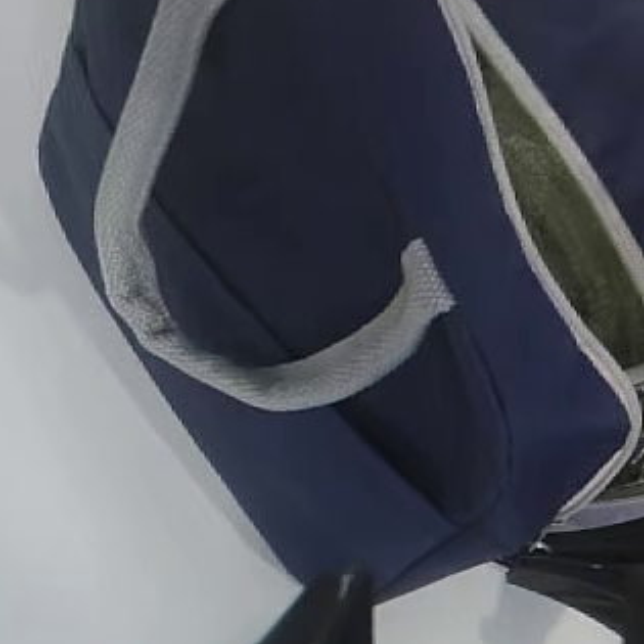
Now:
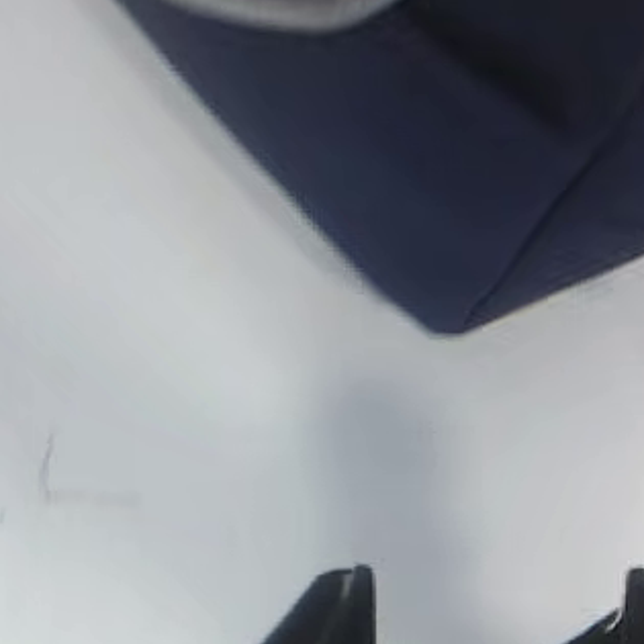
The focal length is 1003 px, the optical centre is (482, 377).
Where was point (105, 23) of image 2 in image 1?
[98, 328]
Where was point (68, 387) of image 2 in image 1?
[24, 641]
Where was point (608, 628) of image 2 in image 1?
out of view
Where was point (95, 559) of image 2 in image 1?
out of view
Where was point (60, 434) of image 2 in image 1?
out of view
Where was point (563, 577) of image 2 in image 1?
out of view
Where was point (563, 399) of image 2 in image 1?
out of view
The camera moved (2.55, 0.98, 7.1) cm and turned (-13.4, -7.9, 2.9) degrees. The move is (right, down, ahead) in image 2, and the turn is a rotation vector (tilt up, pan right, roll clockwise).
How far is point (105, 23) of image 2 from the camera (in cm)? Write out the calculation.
In image 1: (98, 328)
Lens distortion: small
Corrected for the turn = (98, 328) rotated by (13.4, 7.9, -2.9) degrees = (231, 109)
Shift in x = 231 − 105 = 126 px
Pixels from centre = 231 − 482 = -251 px
Depth = (focal length × move right − pixels from centre × move ahead) ÷ shift = (1003 × 2.55 − (-251) × 7.1) ÷ 126 = (2557.65 − (-1782.1)) ÷ 126 = 4339.75 ÷ 126 = 34.4 cm
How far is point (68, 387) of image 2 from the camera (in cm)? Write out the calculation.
In image 1: (24, 641)
Lens distortion: small
Corrected for the turn = (24, 641) rotated by (13.4, 7.9, -2.9) degrees = (202, 411)
Shift in x = 202 − 68 = 134 px
Pixels from centre = 202 − 482 = -280 px
Depth = (focal length × move right − pixels from centre × move ahead) ÷ shift = (1003 × 2.55 − (-280) × 7.1) ÷ 134 = (2557.65 − (-1988)) ÷ 134 = 4545.65 ÷ 134 = 33.9 cm
